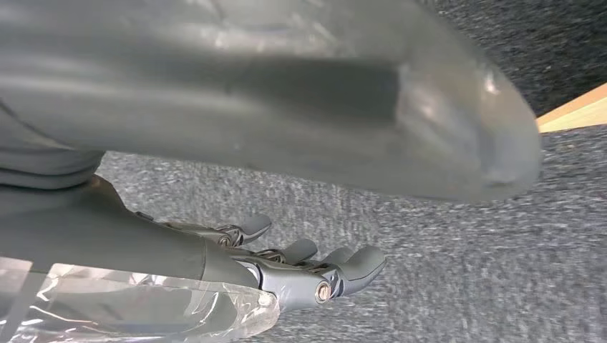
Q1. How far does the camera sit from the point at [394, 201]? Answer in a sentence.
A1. Its depth is about 0.528 m.

